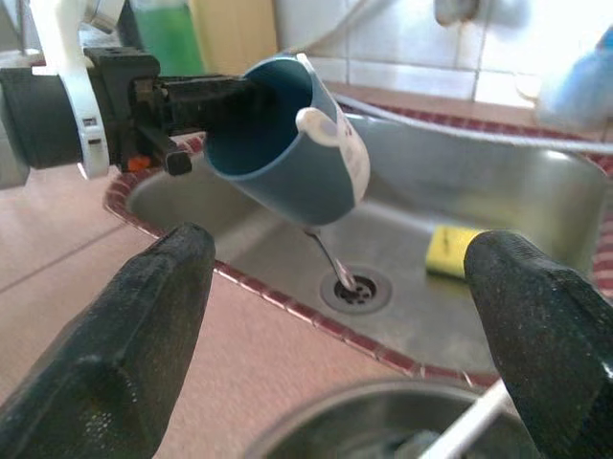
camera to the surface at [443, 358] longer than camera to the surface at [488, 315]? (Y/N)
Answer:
Y
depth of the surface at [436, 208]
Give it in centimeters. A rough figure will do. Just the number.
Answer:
50
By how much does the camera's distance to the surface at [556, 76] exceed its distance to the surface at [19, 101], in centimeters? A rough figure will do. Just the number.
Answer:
21
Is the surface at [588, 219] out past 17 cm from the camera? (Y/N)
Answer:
Y
